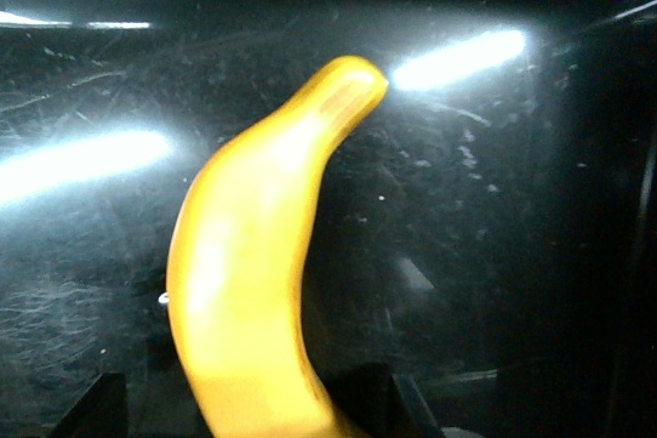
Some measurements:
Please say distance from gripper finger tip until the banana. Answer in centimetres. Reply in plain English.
From the end effector fingertips to the banana it is 7.8 centimeters.

